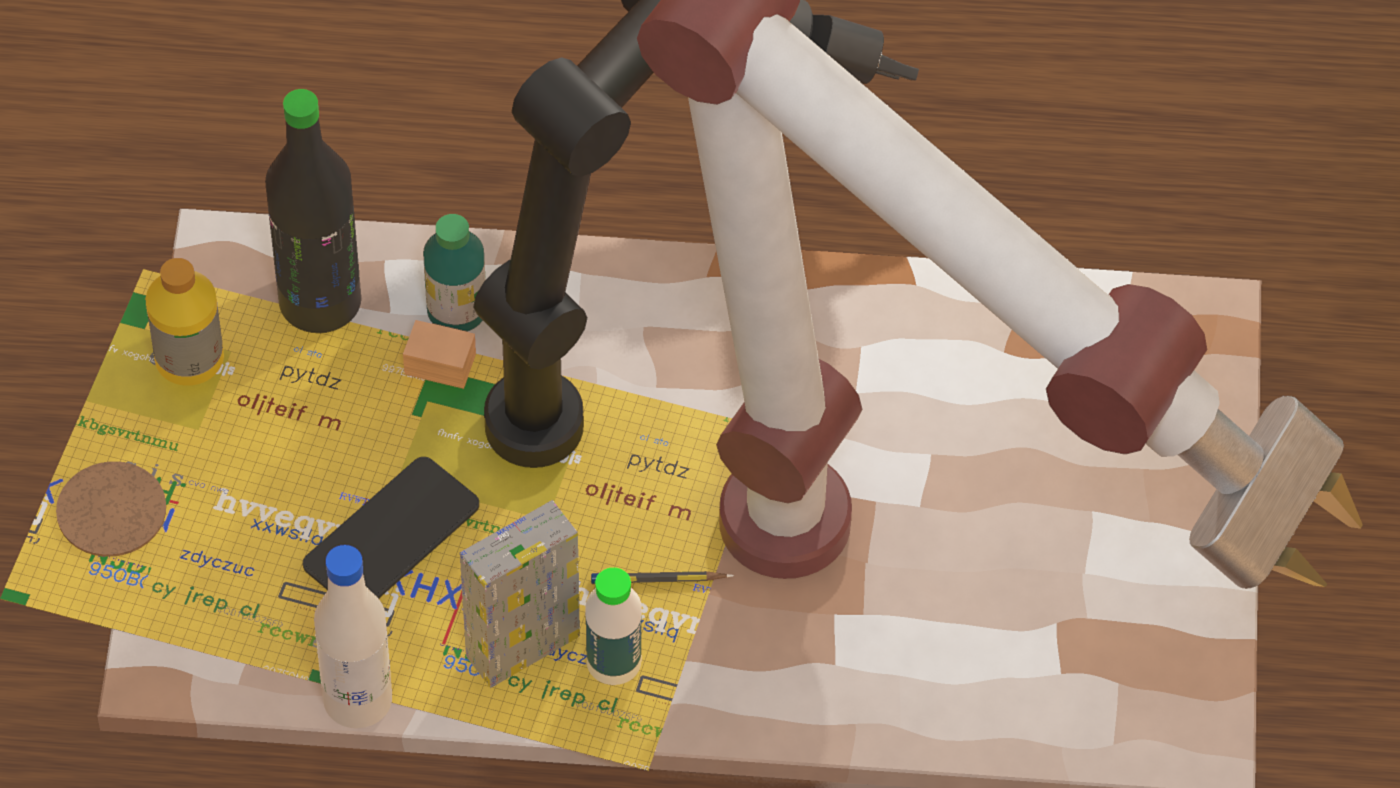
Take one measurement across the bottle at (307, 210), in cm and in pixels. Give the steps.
True size ≈ 7.4 cm
Edge pixels: (269, 215), (353, 206)
Apparent size = √((353 − 269)² + (215 − 206)²) = 84 px
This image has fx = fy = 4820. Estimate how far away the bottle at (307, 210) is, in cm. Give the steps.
Distance from the camera = focal length × true size / apparent size = 4820 × 7.4 / 84 = 424.6 cm
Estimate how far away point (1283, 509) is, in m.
3.773
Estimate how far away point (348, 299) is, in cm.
436.7
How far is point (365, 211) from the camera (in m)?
5.197
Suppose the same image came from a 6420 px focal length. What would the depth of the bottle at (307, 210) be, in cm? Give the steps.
Distance from the camera = focal length × true size / apparent size = 6420 × 7.4 / 84 = 565.6 cm
